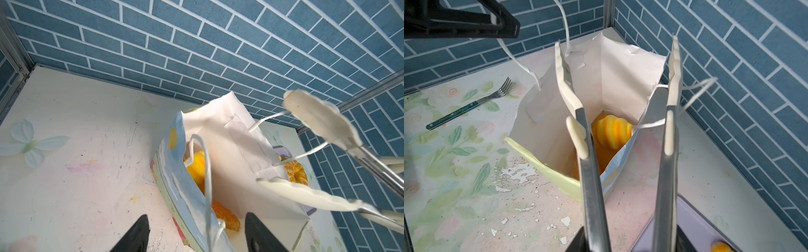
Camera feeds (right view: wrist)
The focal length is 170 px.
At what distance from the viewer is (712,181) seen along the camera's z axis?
45.2 centimetres

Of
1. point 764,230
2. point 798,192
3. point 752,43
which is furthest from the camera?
point 764,230

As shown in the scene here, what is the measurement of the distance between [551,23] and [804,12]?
645 mm

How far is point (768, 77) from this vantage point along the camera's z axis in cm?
33.4

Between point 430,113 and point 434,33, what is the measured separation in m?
0.484

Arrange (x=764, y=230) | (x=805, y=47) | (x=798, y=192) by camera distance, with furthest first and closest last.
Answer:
(x=764, y=230) → (x=798, y=192) → (x=805, y=47)

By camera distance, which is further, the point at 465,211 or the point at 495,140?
the point at 495,140

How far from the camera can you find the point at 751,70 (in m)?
0.360

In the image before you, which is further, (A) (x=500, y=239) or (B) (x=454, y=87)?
(B) (x=454, y=87)

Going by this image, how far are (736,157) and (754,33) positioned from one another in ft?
1.045

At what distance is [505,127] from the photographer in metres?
0.498

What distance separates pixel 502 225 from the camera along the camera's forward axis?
0.393 metres

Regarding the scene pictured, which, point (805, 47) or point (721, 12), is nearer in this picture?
point (805, 47)

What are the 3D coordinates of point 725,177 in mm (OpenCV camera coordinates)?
(347, 140, 458)

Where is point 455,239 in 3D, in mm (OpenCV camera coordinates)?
(-301, 215, 381)

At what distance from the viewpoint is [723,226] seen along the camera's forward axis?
1.317ft

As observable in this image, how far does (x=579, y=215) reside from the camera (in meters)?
0.403

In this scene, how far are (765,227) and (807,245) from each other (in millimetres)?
128

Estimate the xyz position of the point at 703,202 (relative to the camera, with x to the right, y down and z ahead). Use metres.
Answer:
(0.261, 0.191, 0.427)

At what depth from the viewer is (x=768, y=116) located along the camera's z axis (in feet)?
1.182

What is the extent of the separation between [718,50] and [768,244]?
0.481 metres

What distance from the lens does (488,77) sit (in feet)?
1.873

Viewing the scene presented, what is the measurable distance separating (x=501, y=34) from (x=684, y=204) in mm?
469
